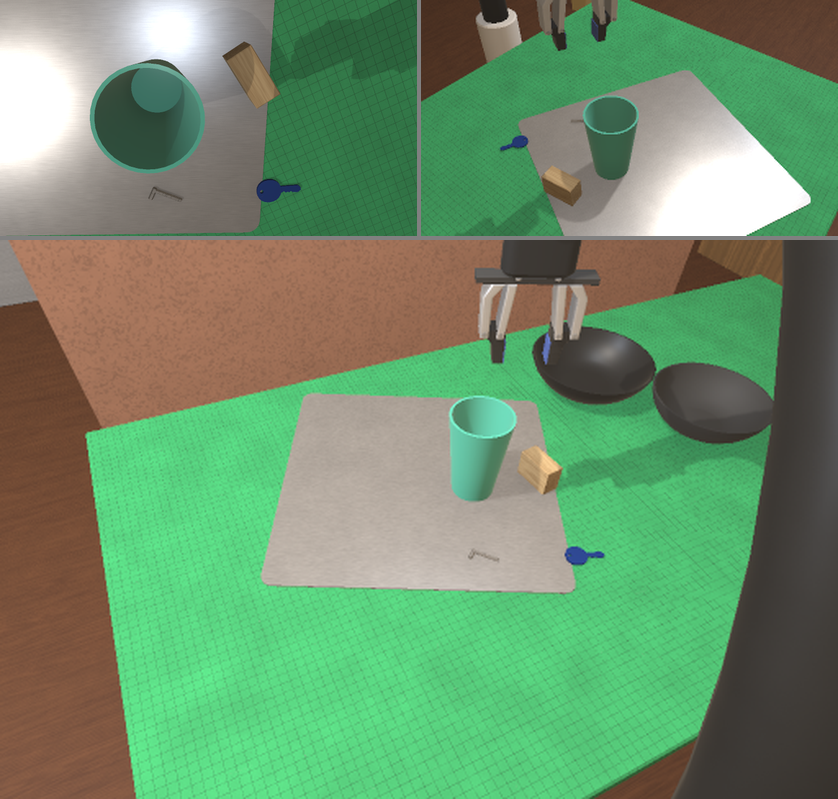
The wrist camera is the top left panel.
does the camera sit more than 8 in from the cup at (147, 117)
(yes/no)

Yes.

Estimate depth: the surface at (289, 18).

14.0 in.

How far is the surface at (355, 168) from me, looking through this camera?

15.9 in.

What's the distance from my viewpoint to the hex key at (164, 194)?

15.3 in.

Which is further into the scene, the block at (251, 74) or the surface at (355, 87)?

The surface at (355, 87).

